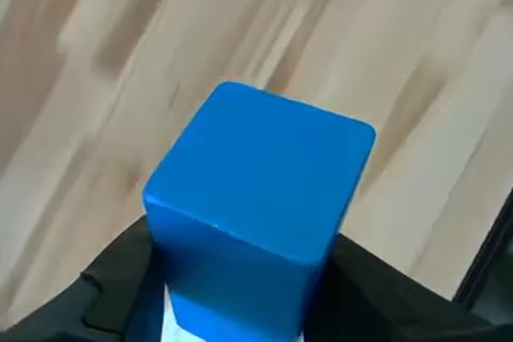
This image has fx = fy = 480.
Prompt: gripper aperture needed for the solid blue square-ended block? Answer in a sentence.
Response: Measured across, the solid blue square-ended block comes to 2.9 centimetres.

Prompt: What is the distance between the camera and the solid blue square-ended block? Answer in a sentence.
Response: Relative to the camera, the solid blue square-ended block sits at a depth of 7.5 centimetres.

